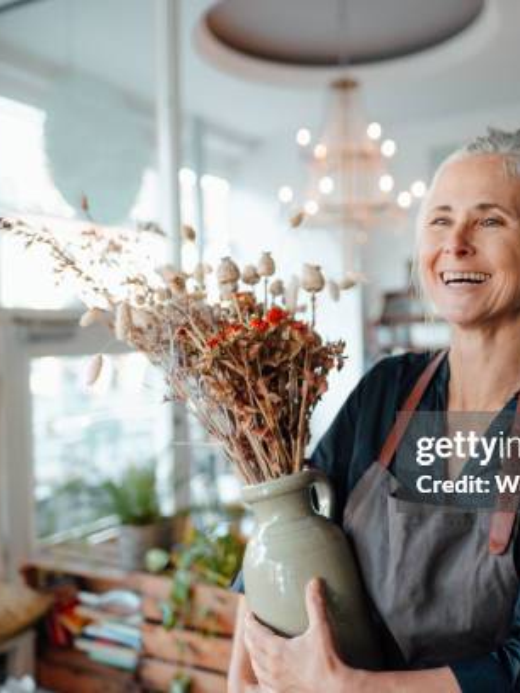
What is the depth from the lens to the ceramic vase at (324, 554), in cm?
93.6
